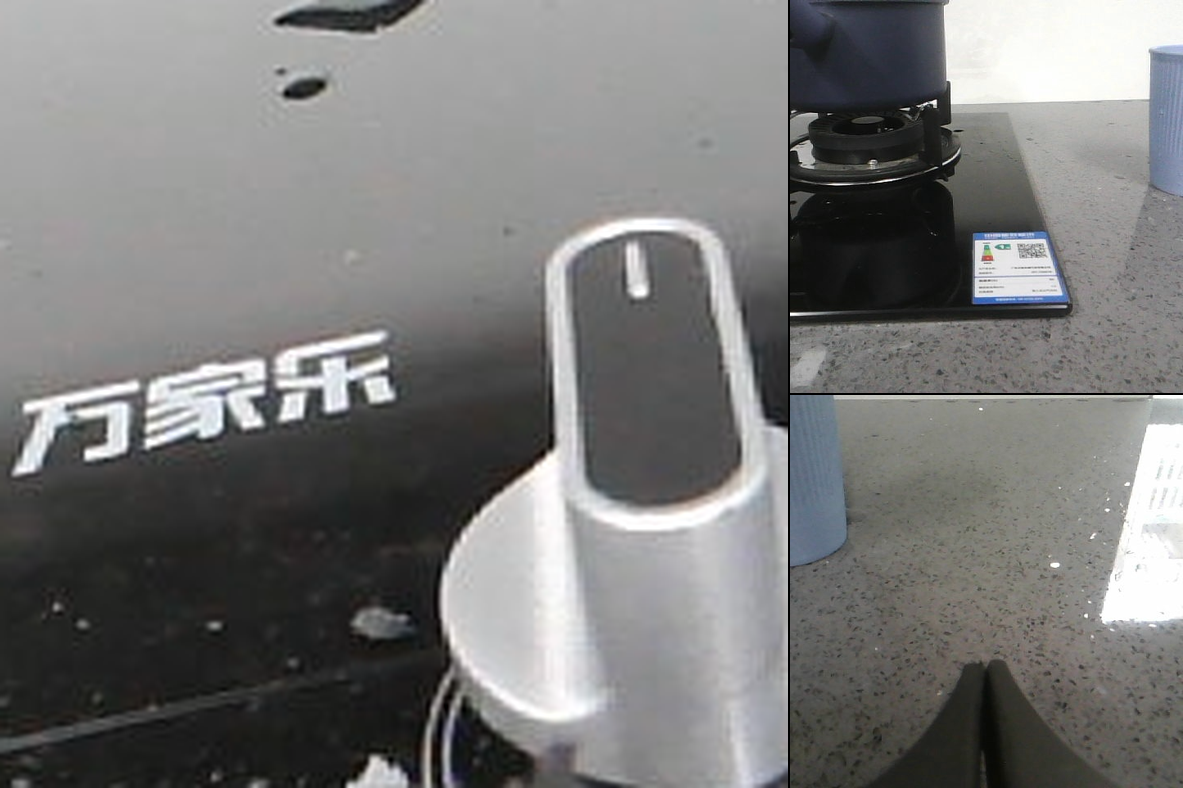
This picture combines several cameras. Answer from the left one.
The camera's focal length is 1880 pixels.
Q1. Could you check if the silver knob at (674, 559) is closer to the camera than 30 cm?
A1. Yes

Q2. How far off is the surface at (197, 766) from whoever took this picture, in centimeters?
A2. 17.7 cm

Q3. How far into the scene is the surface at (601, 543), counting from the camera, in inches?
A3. 5.4 in

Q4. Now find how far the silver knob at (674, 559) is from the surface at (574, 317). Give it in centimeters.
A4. 2.8 cm

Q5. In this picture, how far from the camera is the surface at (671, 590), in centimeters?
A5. 13.8 cm

